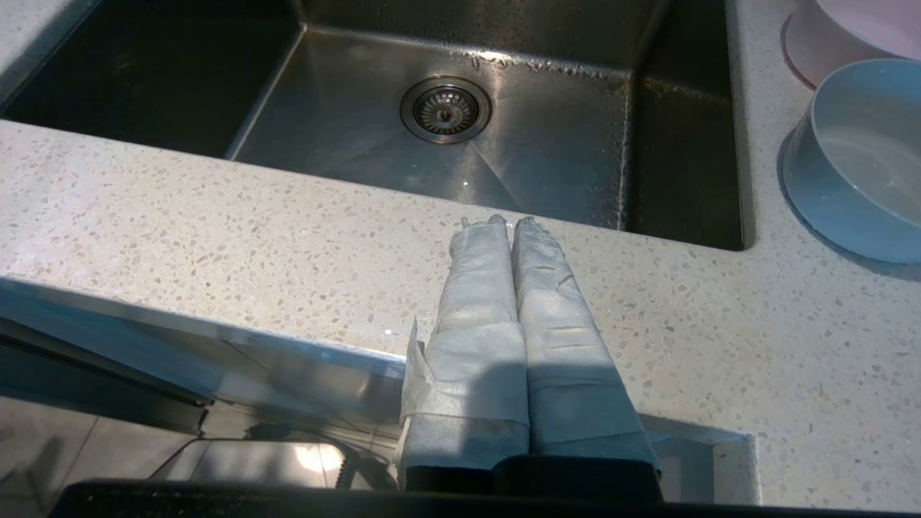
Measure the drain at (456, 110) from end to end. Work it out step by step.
Real span ~ 11.6 cm
Edges: (400, 110), (490, 110)
Span in pixels = 490 - 400 = 90 px
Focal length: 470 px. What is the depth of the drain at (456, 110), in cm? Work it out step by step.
Depth = focal length * real span / span in pixels = 470 * 11.6 / 90 = 60.6 cm
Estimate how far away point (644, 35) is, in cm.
58.5
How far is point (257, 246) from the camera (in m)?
0.257
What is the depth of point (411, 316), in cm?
23.4
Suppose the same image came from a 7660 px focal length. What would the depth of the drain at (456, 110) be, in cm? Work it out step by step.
Depth = focal length * real span / span in pixels = 7660 * 11.6 / 90 = 987.3 cm
